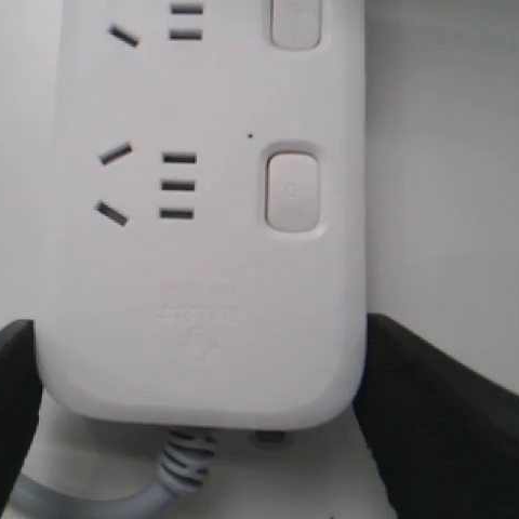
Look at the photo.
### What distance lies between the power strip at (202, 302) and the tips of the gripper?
2.1 cm

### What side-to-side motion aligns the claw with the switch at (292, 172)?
2.0 cm to the right

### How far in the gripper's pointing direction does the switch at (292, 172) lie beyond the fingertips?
1.0 cm

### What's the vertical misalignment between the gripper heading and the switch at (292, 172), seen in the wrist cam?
4.5 cm up

